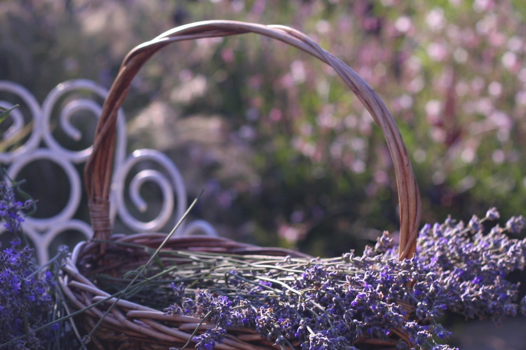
[request] Not the length, the width: how wide is the basket handle near [220, 30]?
[reply] Around 26 cm
[request] So how far is the bundle of lavender near [342, 304] from the basket handle near [220, 30]?
[reply] Around 29 cm
[request] For my depth test, please say which of the basket handle near [220, 30] and the bundle of lavender near [342, 304] is the farther object.
[reply] The basket handle
